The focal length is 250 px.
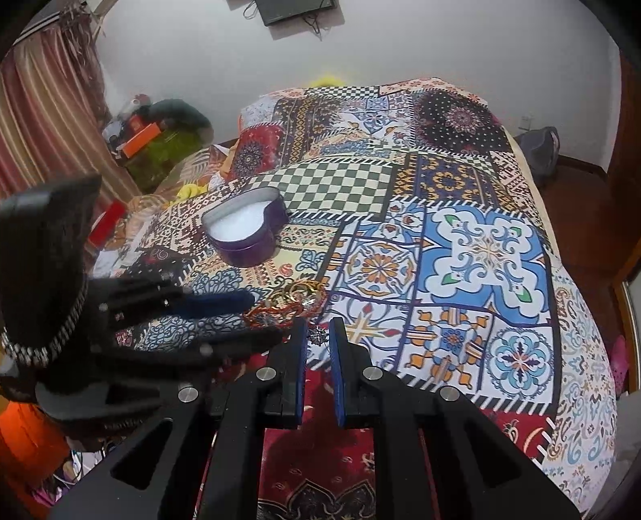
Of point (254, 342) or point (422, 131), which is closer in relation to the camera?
point (254, 342)

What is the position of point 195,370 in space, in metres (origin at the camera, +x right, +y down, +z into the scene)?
(-0.058, 0.052, 0.098)

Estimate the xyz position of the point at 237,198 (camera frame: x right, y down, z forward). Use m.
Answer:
(-0.100, -0.076, 0.287)

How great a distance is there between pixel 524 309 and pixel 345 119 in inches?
22.37

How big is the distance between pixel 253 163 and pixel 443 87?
0.587 m

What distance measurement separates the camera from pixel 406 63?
3.141ft

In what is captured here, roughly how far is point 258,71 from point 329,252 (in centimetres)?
149.7

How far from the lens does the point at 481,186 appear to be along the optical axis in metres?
0.252

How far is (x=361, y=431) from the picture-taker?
108 mm

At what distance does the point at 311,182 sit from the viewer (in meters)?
0.319

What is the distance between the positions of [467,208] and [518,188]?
262mm

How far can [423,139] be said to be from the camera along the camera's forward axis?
485 mm

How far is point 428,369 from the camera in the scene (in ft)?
0.422

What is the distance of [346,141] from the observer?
18.83 inches

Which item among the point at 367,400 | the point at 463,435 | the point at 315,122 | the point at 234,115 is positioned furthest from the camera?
the point at 234,115

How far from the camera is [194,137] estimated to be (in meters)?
1.505

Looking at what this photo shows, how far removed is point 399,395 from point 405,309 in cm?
11.4

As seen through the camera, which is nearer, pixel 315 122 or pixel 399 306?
pixel 399 306

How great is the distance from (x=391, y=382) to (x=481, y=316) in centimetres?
12.1

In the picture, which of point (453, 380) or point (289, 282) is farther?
point (289, 282)

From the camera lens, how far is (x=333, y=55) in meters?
1.017

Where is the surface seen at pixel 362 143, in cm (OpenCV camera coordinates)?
(8.1, -22.4, 43.7)

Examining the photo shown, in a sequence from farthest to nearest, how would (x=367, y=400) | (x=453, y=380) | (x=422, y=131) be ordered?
(x=422, y=131) > (x=453, y=380) > (x=367, y=400)
